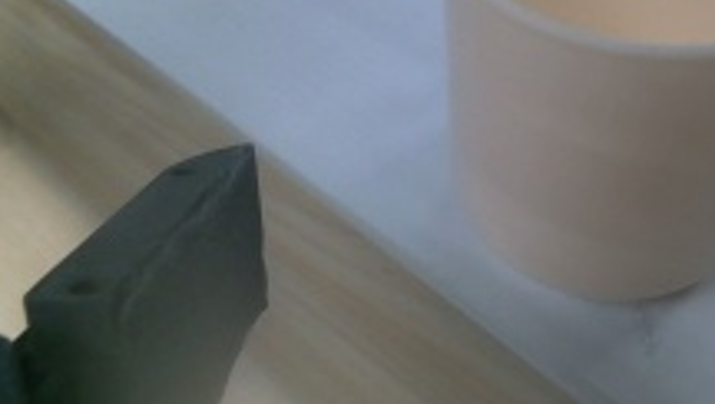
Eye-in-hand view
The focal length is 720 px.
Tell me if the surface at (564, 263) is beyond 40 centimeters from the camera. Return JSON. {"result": false}
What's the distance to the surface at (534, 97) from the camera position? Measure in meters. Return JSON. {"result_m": 0.127}
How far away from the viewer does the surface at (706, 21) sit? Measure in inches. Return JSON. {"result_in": 6.5}
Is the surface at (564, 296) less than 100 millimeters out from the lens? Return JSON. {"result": false}
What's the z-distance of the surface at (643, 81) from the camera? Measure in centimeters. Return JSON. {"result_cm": 11.1}
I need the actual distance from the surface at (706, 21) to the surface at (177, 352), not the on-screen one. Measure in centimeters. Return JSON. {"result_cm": 14.8}
